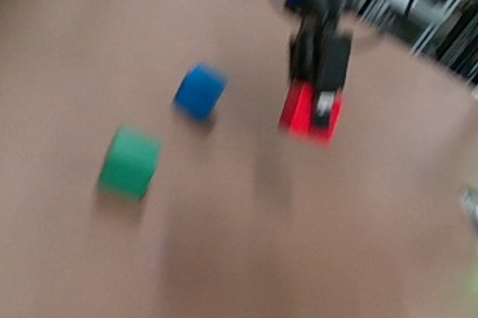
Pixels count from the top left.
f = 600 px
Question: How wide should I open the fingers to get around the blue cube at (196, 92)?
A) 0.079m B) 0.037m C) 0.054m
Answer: C

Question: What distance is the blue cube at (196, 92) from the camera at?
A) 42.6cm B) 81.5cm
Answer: B

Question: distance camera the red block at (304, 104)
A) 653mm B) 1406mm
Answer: A

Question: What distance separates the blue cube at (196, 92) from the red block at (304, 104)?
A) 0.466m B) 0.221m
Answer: B

